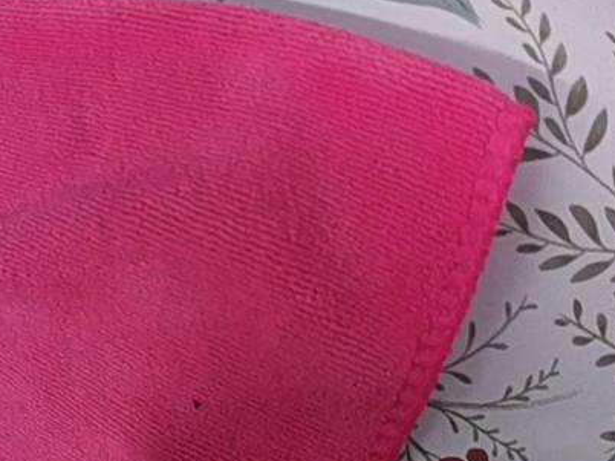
Please estimate how far pixel 543,368 lies from pixel 554,265. I need it in cm. Say it as you would aloud.
=> Two centimetres.
How far from the camera would you say pixel 46,232 is, in cm? Say it as you would aloud.
=> Eleven centimetres.
Please tell me the depth of pixel 554,265 as seen from the camera. I need it in cm. Say it as you would aloud.
=> Nine centimetres.
Tell me the distance between the camera and pixel 543,368. I need it in cm. Say it as you would aloud.
=> Nine centimetres.
Say the depth of pixel 516,135. I need it in cm. Say it as you would aloud.
=> Eight centimetres.
If I'm looking through this camera, how far away is pixel 302,66, in cm? Say it as you would aloud.
=> Nine centimetres.
Tell me how far into the scene pixel 614,326 sits, measured from the camera. I need it in cm. Say it as you would aloud.
=> Nine centimetres.
